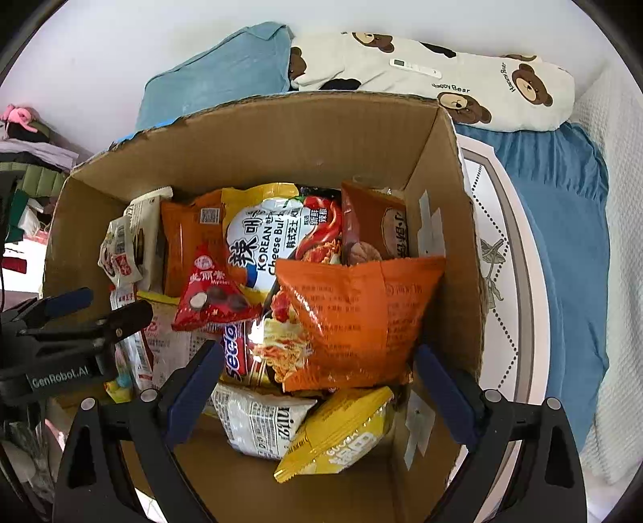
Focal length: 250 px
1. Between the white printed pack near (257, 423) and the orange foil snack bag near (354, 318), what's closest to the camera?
the orange foil snack bag
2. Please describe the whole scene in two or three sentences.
An open cardboard box holding a jumble of colourful snack packets sits on a low surface, with black gripper parts reaching in from the bottom and left. Behind it are blue bedding and a cream pillow or cloth with a brown bear print. More fabric items are piled at the upper left.
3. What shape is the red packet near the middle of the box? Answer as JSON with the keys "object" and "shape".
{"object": "red packet", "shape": "roughly triangular"}
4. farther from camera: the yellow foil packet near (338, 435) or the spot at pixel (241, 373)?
the spot at pixel (241, 373)
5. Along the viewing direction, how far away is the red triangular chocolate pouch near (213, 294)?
5.4 inches
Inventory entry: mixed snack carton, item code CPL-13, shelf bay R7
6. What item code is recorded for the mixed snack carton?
The recorded item code is CPL-13.
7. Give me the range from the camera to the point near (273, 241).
6.7 inches
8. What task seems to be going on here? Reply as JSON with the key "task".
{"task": "picking or sorting packaged snacks in a box"}
